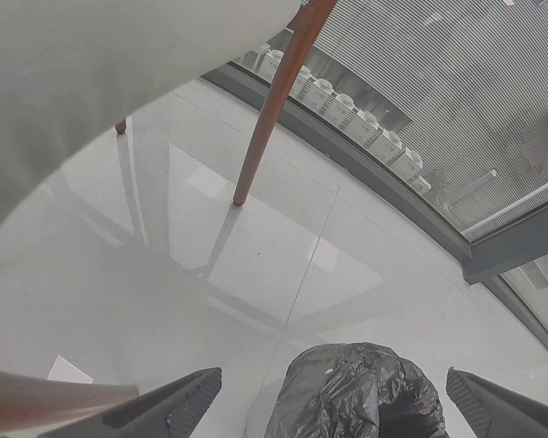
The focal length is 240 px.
> Along the optical axis, what's the offset from pixel 119,296 to pixel 504,132? Round it.
The range offset of pixel 504,132 beyond pixel 119,296 is 0.13 meters.
> Estimate the true distance between pixel 516,127 and pixel 312,272. Round it.
The 3D distance between pixel 516,127 and pixel 312,272 comes to 0.75 meters.
> Estimate depth: pixel 312,272. Round it.
The distance from the camera to pixel 312,272 comes out to 0.53 meters.
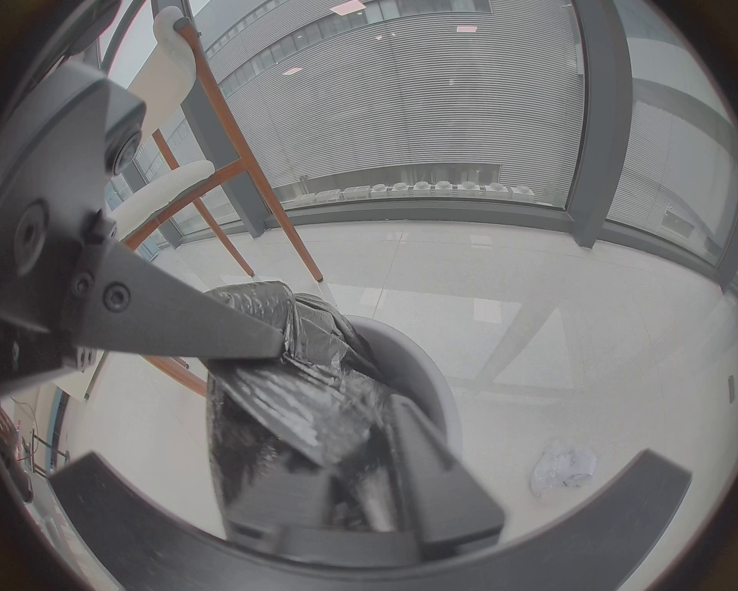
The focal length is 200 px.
> Estimate the true distance between pixel 527,324 and pixel 487,422. Round it.
The 3D distance between pixel 527,324 and pixel 487,422 comes to 0.24 meters.
> Estimate depth: pixel 487,422. Round it.
The distance from the camera to pixel 487,422 comes out to 0.29 meters.
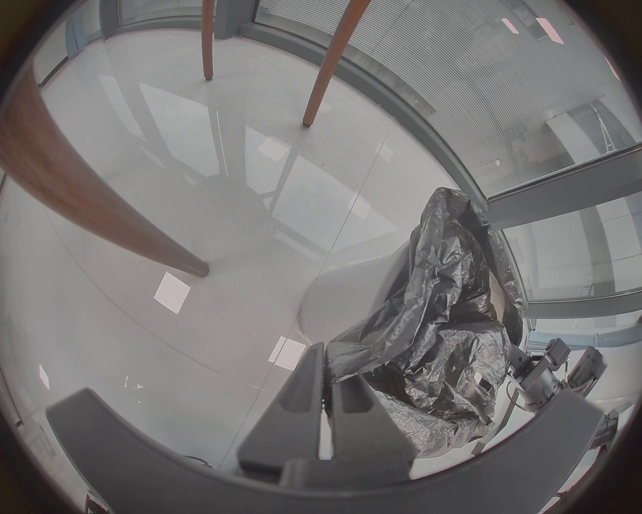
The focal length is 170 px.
> Estimate the true distance between pixel 199,197 and pixel 170,337. Round it.
The 3D distance between pixel 199,197 and pixel 170,337 comes to 0.26 meters.
> Estimate depth: pixel 253,389. Round it.
The distance from the camera to pixel 253,389 comes out to 0.26 meters.
